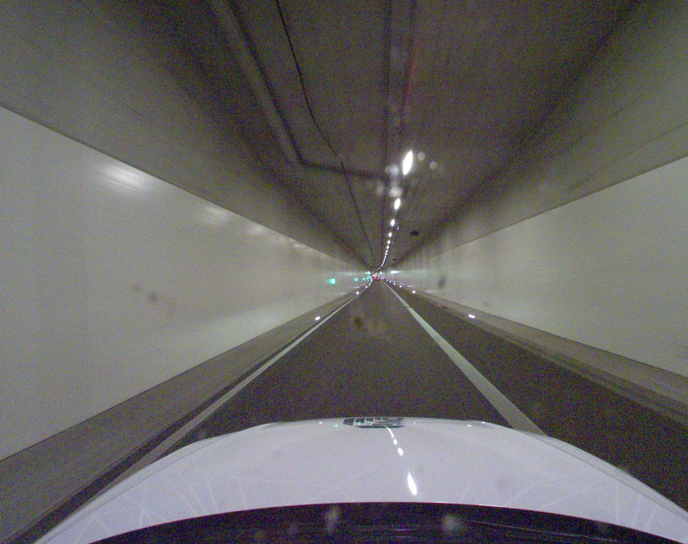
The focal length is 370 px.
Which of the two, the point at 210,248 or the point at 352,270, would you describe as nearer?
the point at 210,248

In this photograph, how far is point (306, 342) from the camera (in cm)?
910

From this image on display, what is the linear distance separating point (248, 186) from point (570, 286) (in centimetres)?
809

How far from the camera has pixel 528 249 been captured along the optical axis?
10.1 meters

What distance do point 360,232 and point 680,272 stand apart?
23.3 meters

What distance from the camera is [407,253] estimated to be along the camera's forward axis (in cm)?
5442

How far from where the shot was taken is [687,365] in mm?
4866

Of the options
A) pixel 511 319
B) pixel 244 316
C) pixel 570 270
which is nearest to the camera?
pixel 570 270

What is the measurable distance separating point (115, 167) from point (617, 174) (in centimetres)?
776

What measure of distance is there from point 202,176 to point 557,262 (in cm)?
795

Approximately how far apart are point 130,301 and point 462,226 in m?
15.9

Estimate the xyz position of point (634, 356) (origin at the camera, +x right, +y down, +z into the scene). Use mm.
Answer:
(4886, 1405, 5901)

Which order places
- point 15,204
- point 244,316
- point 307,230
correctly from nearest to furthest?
point 15,204 < point 244,316 < point 307,230

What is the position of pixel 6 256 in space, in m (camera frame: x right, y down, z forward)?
(-2.95, -0.13, 3.47)

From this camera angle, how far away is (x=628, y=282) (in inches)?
238

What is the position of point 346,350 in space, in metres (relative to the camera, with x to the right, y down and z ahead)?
(0.06, 1.66, 7.96)

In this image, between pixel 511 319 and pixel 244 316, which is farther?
pixel 511 319

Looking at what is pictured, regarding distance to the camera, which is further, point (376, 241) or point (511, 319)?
point (376, 241)

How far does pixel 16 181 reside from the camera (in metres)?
3.60

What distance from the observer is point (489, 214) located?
13579mm

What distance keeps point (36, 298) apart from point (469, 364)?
232 inches

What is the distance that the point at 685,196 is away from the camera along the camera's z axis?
481 cm

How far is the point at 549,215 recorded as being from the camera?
348 inches
